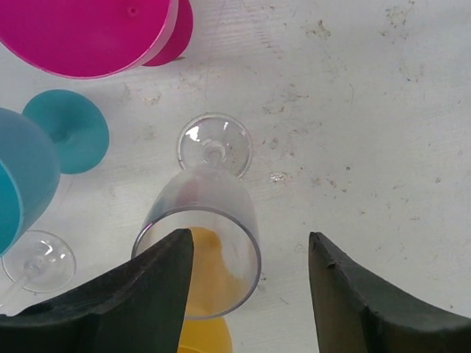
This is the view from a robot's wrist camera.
> If the camera swivels sideways, in which direction, right or left, does the pink cup at pixel x=66, y=38 get centred before it is lost?
left
> In the camera's view, which way, left or right, should the pink cup at pixel x=66, y=38 be pushed to move it toward the gripper?
right
